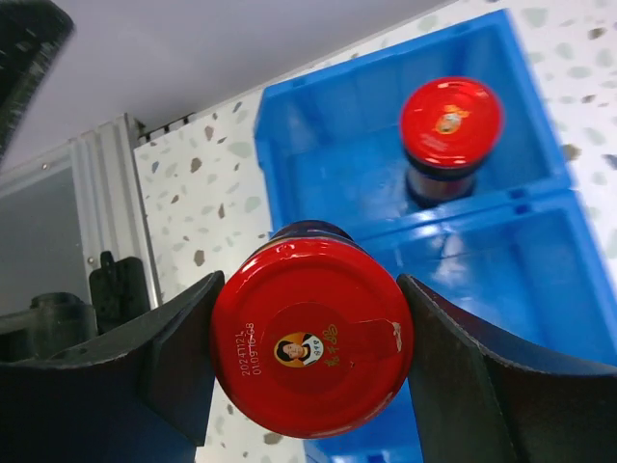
Q1. Is the blue tray at (331,153) or is the red-lidded jar at (311,332) the farther one from the camera?
(1) the blue tray
(2) the red-lidded jar
A1. 1

Q2. What's the actual width across the red-lidded jar at (311,332)?
(1) 2cm
(2) 1cm
(3) 3cm
(4) 6cm
A2. 4

Q3. What size is the blue tray at (331,153) along its longest edge?
(1) 39cm
(2) 63cm
(3) 24cm
A3. 3

Q4. Could you work out the distance between the blue tray at (331,153) and the red-lidded jar at (311,332)?
(1) 49cm
(2) 22cm
(3) 15cm
(4) 33cm
A4. 4

